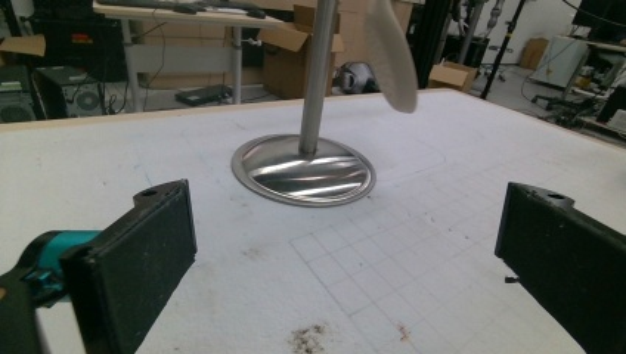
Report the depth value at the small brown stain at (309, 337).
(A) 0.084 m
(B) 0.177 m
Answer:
B
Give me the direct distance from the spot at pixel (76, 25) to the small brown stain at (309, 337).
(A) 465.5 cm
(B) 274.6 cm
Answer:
B
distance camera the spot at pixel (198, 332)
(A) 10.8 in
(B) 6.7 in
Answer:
B
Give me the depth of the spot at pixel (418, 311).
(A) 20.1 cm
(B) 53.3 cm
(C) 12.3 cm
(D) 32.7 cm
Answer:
A
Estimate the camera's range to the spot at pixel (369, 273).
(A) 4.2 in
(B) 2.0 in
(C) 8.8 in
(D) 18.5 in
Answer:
C
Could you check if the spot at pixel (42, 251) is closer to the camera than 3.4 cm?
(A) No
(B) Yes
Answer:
A
